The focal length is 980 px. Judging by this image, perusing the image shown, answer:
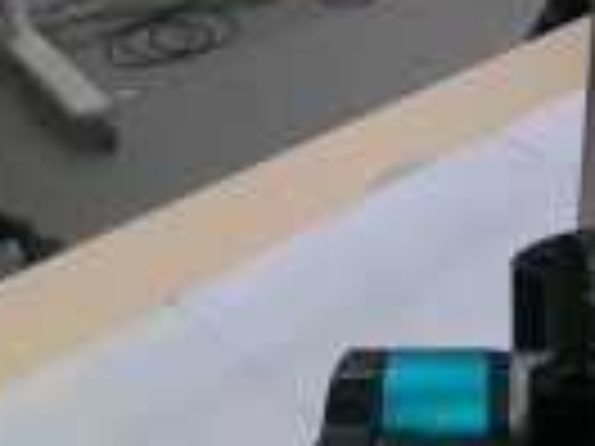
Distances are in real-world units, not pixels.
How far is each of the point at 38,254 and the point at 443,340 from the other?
3.566ft

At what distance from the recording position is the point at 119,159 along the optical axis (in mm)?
1814

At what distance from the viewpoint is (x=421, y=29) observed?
2.151 meters

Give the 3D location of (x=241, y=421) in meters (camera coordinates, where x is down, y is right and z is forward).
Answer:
(0.076, -0.020, 0.384)

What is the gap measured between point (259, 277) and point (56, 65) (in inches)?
62.61

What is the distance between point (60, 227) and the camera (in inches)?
65.12

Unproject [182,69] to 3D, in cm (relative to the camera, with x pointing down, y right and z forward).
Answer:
(-30.3, -21.4, 207.3)

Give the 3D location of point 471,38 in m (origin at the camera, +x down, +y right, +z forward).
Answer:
(-0.397, 0.374, 2.096)

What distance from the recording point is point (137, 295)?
46.0 centimetres

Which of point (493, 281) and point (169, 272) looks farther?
point (169, 272)

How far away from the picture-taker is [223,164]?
1773 millimetres

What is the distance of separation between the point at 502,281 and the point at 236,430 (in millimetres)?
136

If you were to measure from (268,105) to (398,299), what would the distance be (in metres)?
1.525

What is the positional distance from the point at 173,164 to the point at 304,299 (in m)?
1.374

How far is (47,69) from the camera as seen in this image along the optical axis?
1943 mm

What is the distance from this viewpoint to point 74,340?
0.437 m

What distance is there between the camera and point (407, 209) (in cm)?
48.7

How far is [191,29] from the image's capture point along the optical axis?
2.227m

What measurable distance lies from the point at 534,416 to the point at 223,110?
1865 mm
